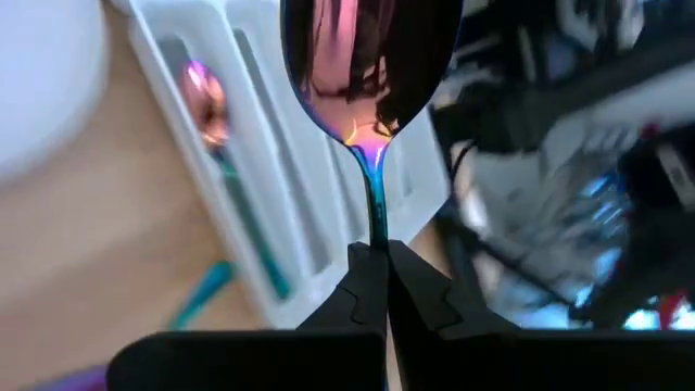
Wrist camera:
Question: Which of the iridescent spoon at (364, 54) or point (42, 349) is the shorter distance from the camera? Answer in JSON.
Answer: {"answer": "iridescent spoon at (364, 54)"}

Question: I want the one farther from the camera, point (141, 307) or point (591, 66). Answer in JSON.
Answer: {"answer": "point (591, 66)"}

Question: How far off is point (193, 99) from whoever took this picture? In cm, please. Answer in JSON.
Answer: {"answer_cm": 24.6}

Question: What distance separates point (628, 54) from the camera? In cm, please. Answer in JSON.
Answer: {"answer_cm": 37.8}

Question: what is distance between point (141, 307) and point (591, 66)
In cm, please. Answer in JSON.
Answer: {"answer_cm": 49.3}

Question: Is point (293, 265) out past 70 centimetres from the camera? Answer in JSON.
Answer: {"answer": false}

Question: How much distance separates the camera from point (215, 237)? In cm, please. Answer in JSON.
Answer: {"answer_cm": 27.2}

